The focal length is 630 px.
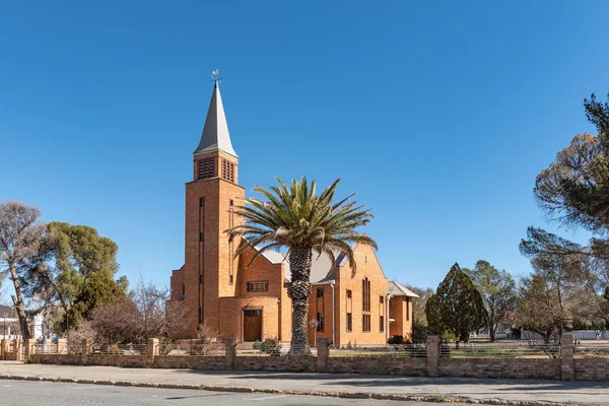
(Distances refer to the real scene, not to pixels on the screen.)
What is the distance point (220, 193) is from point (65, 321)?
14.9 metres

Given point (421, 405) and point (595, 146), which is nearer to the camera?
point (421, 405)

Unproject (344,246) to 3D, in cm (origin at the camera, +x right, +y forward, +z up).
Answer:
(208, 3281, -224)

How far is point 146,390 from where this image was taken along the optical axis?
2006cm

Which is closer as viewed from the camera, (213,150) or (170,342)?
(170,342)

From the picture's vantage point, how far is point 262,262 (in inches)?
2004

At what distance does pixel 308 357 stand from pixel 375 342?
31.8 m

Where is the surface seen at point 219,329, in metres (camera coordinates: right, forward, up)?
(-6.38, 47.66, -9.52)

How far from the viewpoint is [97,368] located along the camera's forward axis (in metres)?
29.1

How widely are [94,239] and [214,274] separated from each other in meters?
16.9

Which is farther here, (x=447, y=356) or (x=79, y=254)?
(x=79, y=254)

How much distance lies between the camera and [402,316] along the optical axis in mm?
62406

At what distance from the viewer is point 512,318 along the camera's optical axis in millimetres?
50062

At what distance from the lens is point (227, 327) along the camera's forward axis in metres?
47.4

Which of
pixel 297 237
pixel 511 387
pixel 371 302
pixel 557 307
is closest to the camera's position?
pixel 511 387

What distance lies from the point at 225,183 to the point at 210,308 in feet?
31.9

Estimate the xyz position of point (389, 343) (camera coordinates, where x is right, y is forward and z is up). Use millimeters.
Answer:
(7370, 55031, -12224)

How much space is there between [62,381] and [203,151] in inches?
1133

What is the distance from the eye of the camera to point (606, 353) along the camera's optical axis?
38188mm

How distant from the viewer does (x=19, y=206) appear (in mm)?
49594

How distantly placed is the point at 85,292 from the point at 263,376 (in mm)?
23257

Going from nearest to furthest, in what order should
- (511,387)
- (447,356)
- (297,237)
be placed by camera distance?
(511,387) → (447,356) → (297,237)

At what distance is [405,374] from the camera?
77.0 ft
